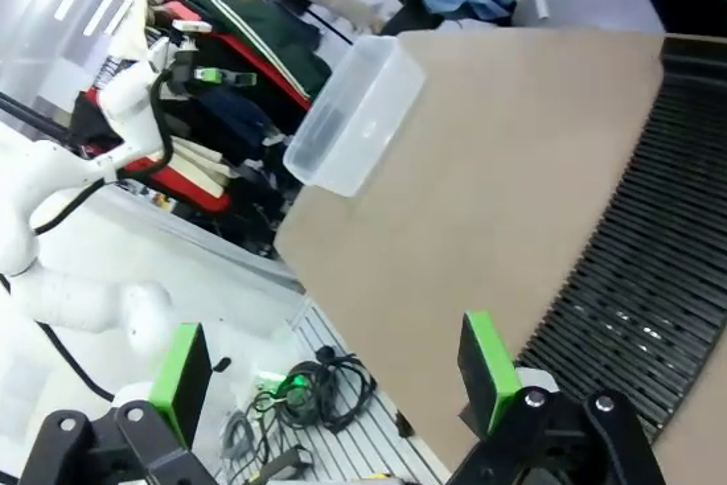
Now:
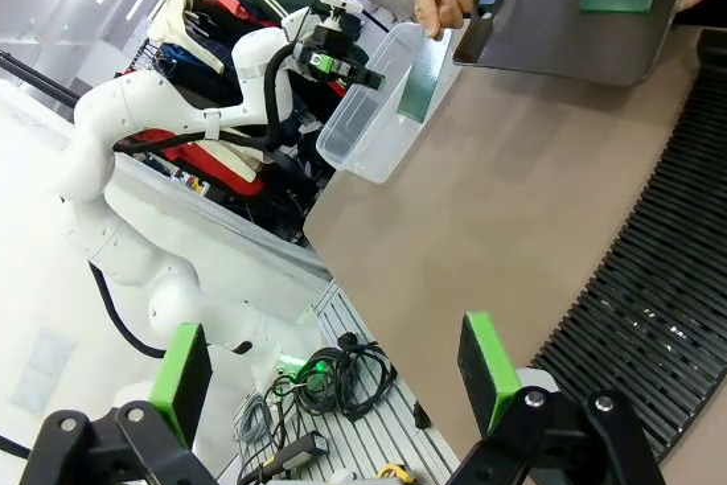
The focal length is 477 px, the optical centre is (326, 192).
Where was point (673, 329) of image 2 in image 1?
[647, 330]
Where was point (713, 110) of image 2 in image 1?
[678, 116]
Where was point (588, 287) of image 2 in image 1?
[562, 293]
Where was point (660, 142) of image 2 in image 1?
[627, 149]
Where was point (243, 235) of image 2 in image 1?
[212, 251]
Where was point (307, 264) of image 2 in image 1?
[278, 277]
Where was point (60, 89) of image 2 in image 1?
[22, 108]
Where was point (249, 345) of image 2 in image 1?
[227, 362]
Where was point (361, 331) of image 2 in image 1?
[338, 343]
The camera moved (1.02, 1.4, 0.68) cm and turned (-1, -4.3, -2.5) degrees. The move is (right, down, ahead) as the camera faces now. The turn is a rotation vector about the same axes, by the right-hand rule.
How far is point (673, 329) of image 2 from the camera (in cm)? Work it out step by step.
Match in image 1: (647, 330)
Lens distortion: too large to triangulate
Depth by eye ≈ 32.0 cm
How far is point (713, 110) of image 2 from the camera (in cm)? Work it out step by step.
Match in image 1: (678, 116)
Lens distortion: too large to triangulate
Depth by eye ≈ 37.1 cm
